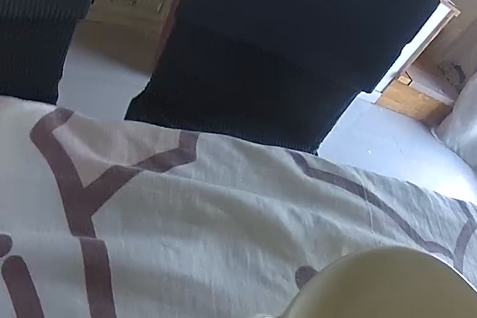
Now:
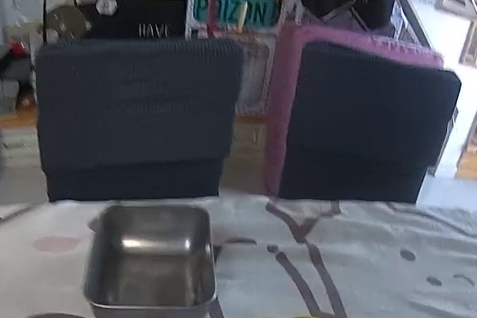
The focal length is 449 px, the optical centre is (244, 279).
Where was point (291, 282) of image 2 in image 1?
out of view
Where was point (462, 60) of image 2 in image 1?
out of view
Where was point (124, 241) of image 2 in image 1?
out of view
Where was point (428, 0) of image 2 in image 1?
out of view
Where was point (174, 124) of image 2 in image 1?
out of view
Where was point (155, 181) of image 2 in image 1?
out of view
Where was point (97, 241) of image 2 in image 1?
out of view
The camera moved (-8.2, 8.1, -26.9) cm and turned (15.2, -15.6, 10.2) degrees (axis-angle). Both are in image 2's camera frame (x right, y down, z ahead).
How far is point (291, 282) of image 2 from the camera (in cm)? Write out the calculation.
In image 1: out of view, so can't triangulate
Depth by eye ≈ 43.5 cm
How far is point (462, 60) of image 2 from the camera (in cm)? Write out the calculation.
In image 1: out of view, so can't triangulate
Depth by eye ≈ 189.9 cm
